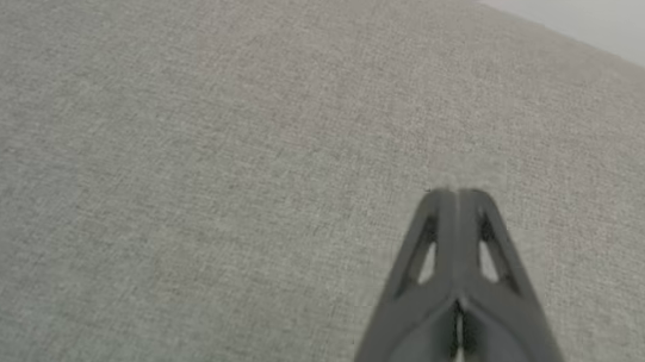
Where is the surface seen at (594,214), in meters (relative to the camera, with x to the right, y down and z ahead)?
(0.126, 0.018, 0.261)

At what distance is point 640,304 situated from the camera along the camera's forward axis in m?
0.23

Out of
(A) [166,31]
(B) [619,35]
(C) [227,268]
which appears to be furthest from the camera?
(B) [619,35]

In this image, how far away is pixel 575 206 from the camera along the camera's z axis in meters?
0.26

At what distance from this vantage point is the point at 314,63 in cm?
30.7

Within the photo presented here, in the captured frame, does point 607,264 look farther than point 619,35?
No

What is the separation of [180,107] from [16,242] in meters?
0.08

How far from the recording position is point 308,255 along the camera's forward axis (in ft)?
0.74

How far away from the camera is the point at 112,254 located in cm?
21.3

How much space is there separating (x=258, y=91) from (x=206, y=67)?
0.091ft

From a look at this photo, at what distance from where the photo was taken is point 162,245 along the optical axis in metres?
0.22

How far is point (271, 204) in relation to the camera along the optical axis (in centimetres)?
23.7

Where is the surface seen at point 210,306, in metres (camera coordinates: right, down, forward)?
(-0.035, 0.039, 0.206)

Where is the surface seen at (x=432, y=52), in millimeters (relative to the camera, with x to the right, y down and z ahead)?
(62, -76, 336)

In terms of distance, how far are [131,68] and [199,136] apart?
2.03 inches

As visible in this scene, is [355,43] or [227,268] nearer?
[227,268]

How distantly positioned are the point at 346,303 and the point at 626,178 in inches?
6.63

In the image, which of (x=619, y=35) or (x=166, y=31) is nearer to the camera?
(x=166, y=31)

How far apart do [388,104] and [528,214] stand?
90 mm

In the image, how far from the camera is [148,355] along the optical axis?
192 mm

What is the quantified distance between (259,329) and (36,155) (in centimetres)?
10.5

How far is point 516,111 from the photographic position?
30.9cm

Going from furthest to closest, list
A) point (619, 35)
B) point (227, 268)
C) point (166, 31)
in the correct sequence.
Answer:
point (619, 35)
point (166, 31)
point (227, 268)
